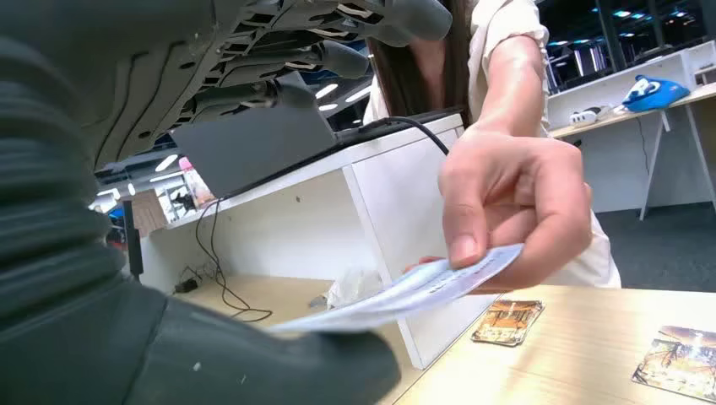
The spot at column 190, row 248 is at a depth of 131 centimetres.
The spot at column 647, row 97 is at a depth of 185 centimetres.
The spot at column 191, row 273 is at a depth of 131 centimetres.
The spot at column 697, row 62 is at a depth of 196 centimetres.
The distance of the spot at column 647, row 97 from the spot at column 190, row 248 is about 228 centimetres.
